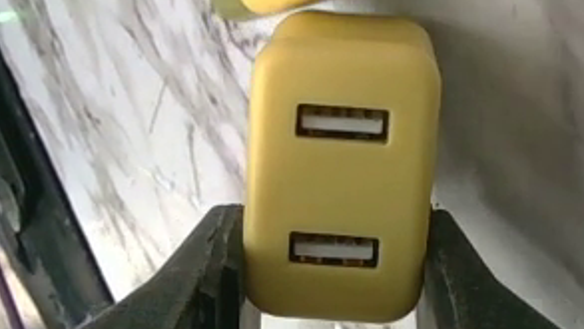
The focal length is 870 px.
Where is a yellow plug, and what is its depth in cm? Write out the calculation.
Position in the image: (345, 82)
Edge pixels: (251, 161), (434, 172)
Size in pixels = √((434 - 251)² + (172 - 161)²) = 183 px
Actual size ≈ 2.5 cm
Depth = focal length × actual size / size in pixels = 870 × 2.5 / 183 = 11.9 cm
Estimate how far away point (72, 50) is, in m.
0.320
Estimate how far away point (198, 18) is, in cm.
22.9
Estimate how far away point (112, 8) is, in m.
0.276
